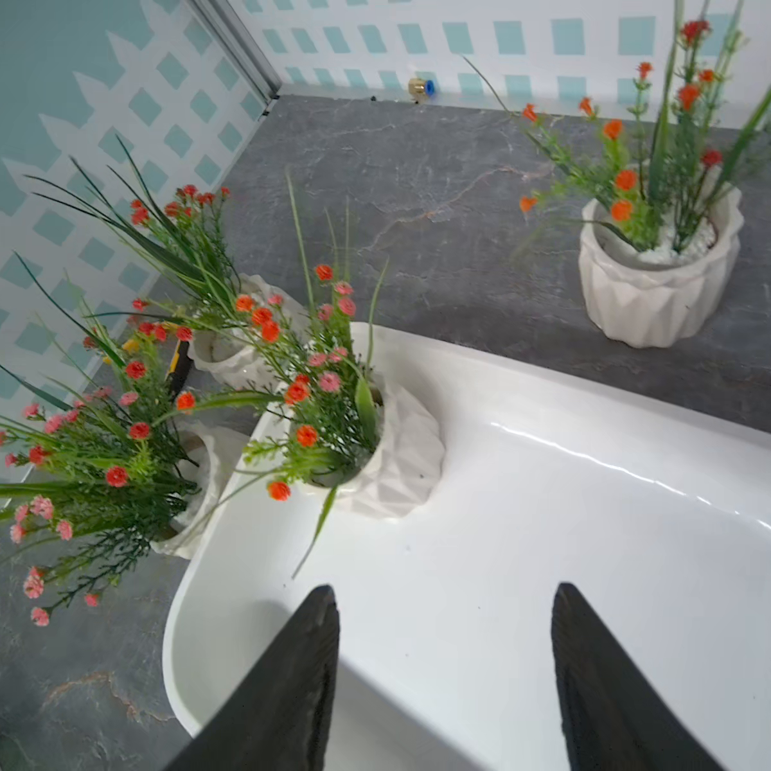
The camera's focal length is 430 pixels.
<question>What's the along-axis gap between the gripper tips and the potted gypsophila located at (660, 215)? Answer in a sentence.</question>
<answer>In the gripper's forward direction, the gap from the tips to the potted gypsophila located at (660, 215) measures 18.7 cm.</answer>
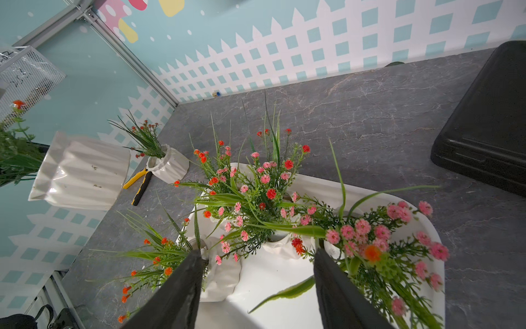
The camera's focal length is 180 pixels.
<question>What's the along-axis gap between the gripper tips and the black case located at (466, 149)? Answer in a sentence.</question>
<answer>In the gripper's forward direction, the gap from the tips to the black case located at (466, 149) measures 14.3 cm.</answer>
